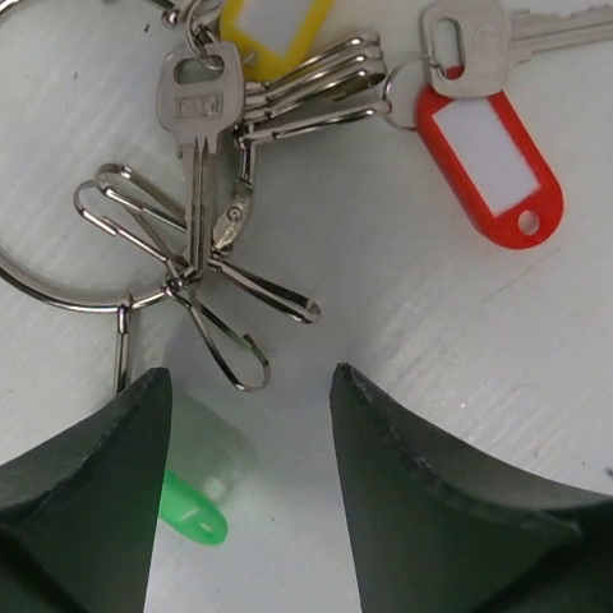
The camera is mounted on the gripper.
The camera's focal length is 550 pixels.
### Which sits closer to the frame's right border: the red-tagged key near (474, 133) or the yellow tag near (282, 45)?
the red-tagged key

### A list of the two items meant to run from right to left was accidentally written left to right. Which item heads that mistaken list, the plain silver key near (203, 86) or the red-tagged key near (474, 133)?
the plain silver key

